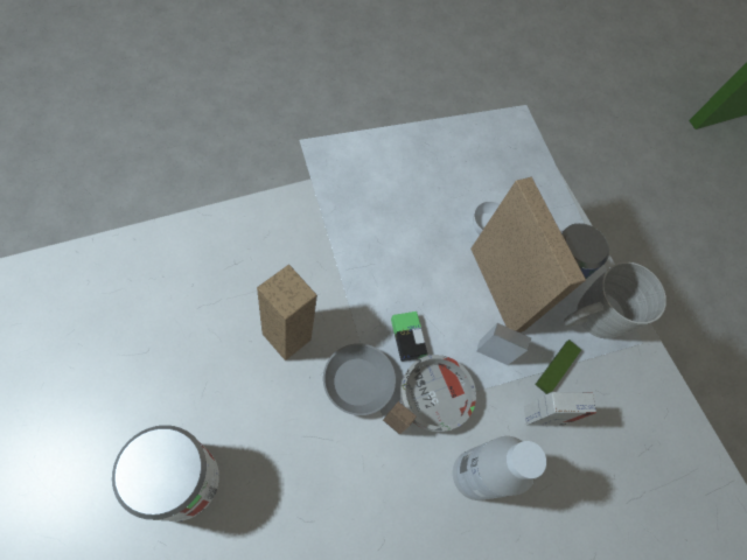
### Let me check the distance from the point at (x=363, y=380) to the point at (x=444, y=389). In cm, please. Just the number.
9.1

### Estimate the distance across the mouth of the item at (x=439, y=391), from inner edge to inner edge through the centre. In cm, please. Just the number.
7.4

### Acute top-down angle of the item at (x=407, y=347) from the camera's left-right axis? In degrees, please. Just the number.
78

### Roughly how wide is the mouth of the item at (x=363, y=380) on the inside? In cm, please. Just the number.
7.4

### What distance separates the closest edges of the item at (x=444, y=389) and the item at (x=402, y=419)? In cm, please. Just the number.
0.4

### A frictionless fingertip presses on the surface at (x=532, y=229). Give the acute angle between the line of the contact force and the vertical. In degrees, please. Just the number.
89

